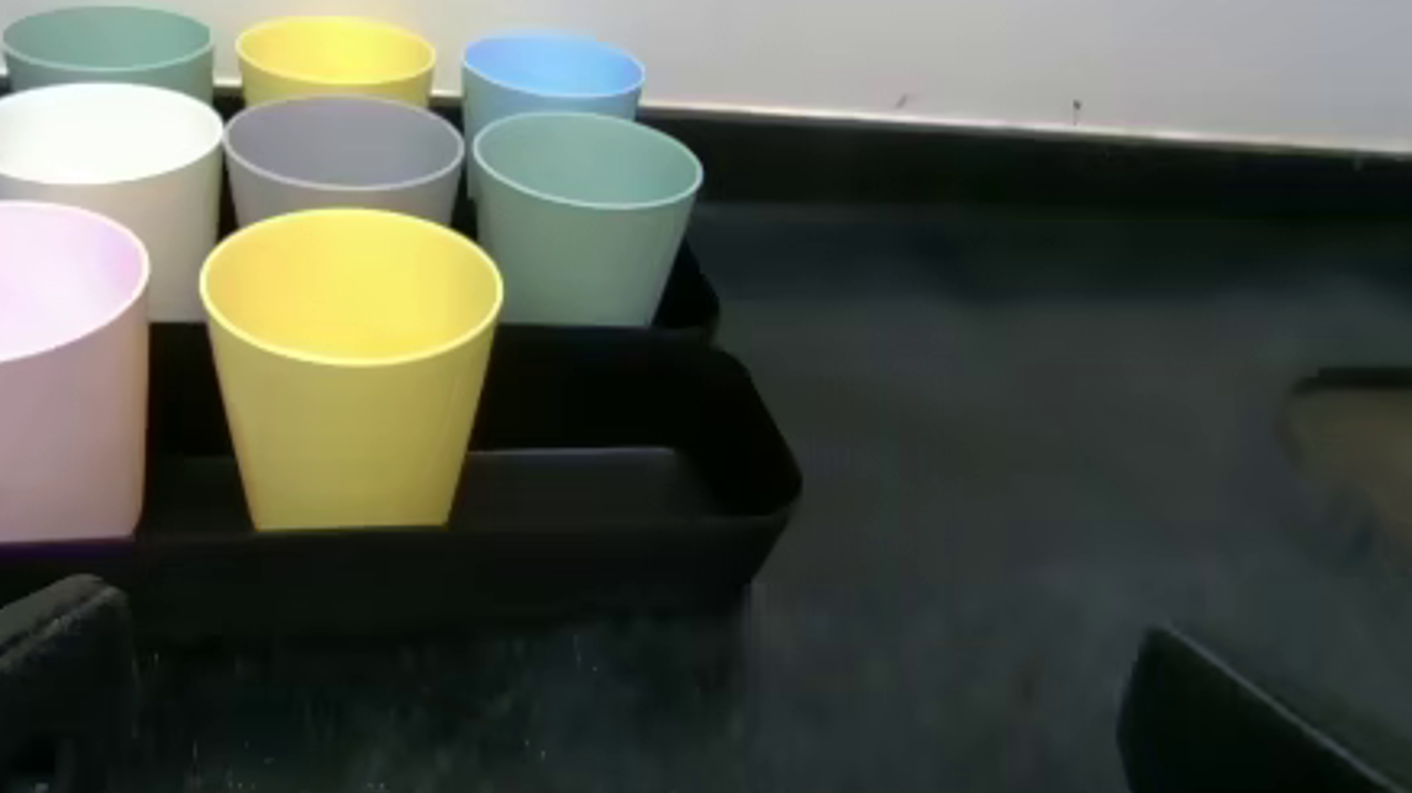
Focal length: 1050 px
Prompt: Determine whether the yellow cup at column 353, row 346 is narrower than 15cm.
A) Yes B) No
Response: A)

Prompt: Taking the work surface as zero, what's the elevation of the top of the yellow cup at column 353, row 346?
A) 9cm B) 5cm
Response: A)

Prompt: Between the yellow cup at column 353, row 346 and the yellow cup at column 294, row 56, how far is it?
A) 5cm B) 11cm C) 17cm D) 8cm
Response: C)

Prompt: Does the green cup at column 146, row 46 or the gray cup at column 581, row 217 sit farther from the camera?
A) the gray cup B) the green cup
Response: B)

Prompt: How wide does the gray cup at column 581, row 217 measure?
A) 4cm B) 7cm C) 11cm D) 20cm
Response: B)

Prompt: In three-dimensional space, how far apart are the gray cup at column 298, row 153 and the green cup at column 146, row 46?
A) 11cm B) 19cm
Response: A)

